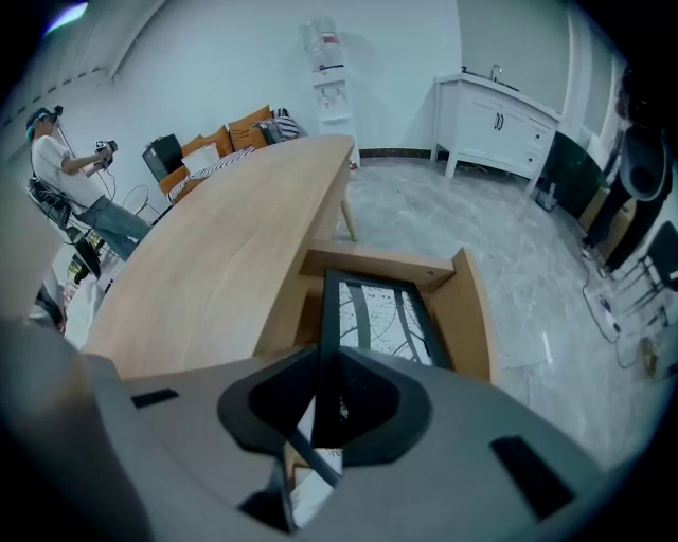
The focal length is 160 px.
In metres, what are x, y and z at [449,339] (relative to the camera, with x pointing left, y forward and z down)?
(-0.130, 0.145, 0.076)

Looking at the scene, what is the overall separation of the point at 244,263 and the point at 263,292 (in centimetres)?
4.2

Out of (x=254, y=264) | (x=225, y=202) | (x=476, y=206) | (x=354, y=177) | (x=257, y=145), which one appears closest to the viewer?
(x=254, y=264)

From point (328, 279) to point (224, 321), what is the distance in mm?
94

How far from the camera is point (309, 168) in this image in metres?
0.245

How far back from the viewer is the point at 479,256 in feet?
1.818

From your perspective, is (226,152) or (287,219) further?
(226,152)

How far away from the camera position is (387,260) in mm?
163

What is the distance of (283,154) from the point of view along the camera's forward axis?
0.357 m

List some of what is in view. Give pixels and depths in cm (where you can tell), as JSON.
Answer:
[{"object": "white cabinet", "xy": [498, 123]}, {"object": "person", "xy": [58, 160]}, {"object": "drawer", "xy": [465, 307], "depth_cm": 13.4}, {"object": "orange sofa", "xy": [243, 129]}, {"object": "tabletop", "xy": [234, 244], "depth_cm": 15.3}]

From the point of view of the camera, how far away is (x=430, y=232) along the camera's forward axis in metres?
0.684

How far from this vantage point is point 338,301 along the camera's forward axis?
0.455 ft

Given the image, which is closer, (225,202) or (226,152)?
(225,202)

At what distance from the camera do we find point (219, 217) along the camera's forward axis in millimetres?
200

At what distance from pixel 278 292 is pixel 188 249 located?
170mm

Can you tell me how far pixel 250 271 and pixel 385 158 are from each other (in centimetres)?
173.4

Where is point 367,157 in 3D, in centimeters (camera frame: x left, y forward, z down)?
(-35.4, 138.6, -112.4)

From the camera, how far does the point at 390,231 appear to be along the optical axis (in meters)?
0.733
